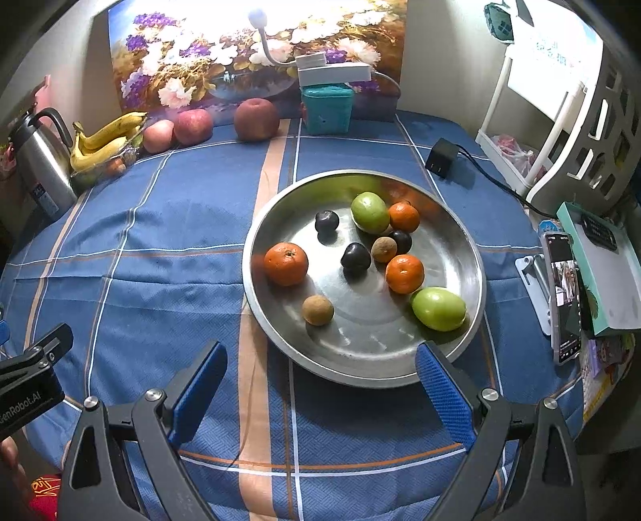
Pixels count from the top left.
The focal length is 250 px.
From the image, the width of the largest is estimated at 0.04 metres.
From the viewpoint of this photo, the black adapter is 0.31 metres away.
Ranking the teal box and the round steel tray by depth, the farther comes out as the teal box.
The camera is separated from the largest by 0.21 metres.
